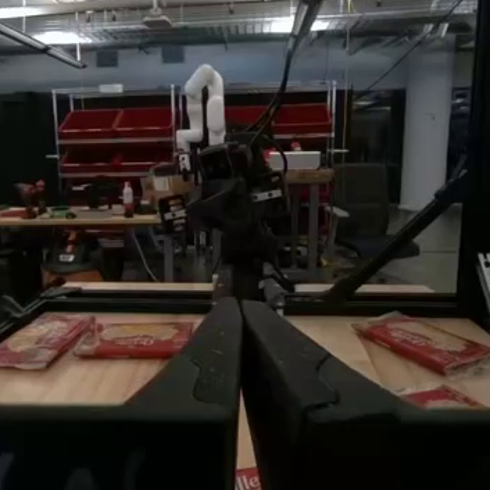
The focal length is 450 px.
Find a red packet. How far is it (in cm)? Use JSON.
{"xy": [431, 346], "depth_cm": 60.4}
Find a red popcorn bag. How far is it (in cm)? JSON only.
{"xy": [115, 339], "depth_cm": 64.8}
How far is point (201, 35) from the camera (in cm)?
459.3
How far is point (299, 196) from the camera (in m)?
3.082
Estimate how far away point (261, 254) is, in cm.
74.7
